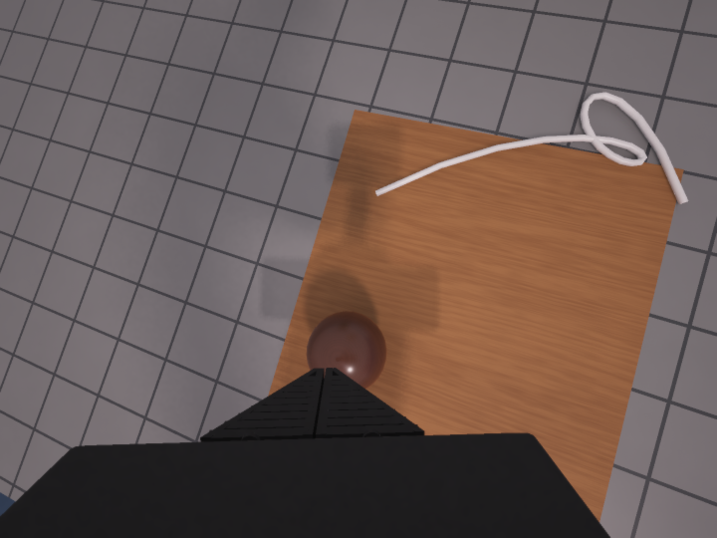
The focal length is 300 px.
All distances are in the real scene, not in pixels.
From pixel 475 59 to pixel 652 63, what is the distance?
0.424ft

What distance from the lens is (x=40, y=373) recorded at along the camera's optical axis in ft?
0.93

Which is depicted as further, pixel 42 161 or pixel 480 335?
pixel 42 161

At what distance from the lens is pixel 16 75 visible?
32.7 centimetres

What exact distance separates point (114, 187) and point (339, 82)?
0.24 m

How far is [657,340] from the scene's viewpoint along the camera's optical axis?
0.678ft

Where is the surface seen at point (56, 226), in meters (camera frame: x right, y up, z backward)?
(-0.304, 0.043, -0.298)

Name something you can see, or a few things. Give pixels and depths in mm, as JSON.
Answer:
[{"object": "ball", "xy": [349, 347], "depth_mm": 184}]

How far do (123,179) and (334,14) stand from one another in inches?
10.04

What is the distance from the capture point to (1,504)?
45.28 inches

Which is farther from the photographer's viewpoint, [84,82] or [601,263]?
[84,82]

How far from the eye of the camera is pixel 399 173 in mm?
247

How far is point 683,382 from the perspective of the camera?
0.662ft

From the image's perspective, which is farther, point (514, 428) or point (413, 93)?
point (413, 93)

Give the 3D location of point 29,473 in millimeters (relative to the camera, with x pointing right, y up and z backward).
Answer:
(-306, -190, -275)

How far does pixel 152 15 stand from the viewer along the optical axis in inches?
12.02

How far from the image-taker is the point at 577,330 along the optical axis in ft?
0.70

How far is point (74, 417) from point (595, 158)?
49.6 cm
